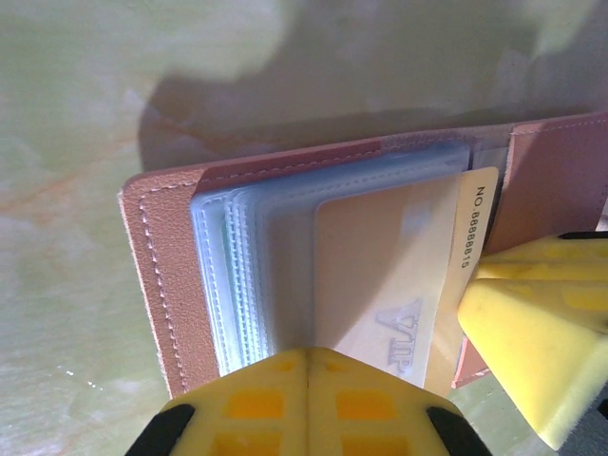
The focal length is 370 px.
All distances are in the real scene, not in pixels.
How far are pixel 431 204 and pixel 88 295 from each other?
8.0 centimetres

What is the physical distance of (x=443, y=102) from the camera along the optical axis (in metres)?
0.098

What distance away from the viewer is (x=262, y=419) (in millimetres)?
61

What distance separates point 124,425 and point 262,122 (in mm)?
85

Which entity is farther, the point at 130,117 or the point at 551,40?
the point at 551,40

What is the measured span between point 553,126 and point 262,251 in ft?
0.306

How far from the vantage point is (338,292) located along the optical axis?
0.288 ft

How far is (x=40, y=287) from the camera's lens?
0.074 meters

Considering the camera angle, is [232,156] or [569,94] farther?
[569,94]

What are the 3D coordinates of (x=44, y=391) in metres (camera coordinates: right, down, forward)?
(-0.059, 0.037, 0.083)

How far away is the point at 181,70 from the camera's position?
0.226 ft

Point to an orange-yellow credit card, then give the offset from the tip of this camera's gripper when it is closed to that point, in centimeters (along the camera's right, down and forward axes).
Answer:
[399, 257], offset (2.2, -2.2, -0.3)

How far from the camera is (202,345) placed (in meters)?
0.091

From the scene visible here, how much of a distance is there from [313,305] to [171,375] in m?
0.040

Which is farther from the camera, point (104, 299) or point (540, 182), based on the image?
point (540, 182)

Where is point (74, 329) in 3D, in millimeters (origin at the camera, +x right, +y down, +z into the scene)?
(-50, 22, 80)

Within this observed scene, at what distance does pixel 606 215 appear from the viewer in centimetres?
14.2

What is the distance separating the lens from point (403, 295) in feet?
0.322
